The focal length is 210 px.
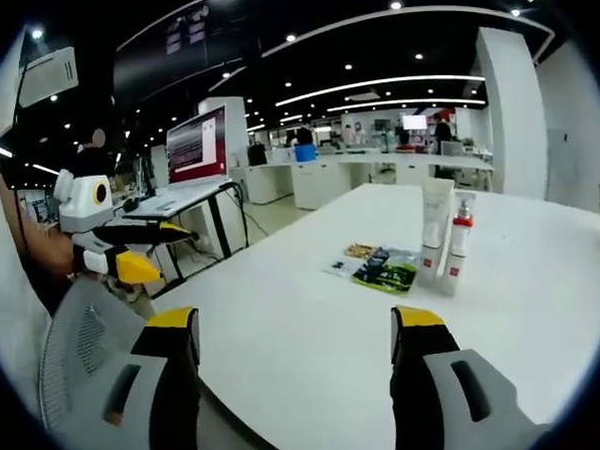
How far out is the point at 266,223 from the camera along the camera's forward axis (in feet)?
9.860

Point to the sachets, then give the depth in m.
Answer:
(388,269), 0.400 m

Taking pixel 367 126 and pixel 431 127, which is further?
pixel 367 126

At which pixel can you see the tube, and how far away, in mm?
(436,226), 296 mm

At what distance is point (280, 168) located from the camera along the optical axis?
12.809ft

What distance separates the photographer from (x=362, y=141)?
5.087m

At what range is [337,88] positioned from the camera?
174.93 inches

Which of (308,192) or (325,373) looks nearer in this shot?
(325,373)

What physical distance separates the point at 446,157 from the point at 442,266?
313.8 cm

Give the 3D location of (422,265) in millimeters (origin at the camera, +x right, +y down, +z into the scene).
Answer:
(218, 74, 329)

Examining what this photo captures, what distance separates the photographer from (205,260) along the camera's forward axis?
2.022 meters

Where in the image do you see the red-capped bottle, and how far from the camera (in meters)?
(460, 241), 0.260 meters

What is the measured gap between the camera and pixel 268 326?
30.9 centimetres

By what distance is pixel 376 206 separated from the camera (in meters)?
0.797

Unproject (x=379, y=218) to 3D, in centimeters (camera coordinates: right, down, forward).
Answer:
(26.4, -2.1, 67.4)

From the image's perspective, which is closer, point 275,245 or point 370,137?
point 275,245

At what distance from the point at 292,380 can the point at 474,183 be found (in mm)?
4512

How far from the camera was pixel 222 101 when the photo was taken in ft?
13.199

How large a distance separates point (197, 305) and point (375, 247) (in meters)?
0.423

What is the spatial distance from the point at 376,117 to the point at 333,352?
5.955 m
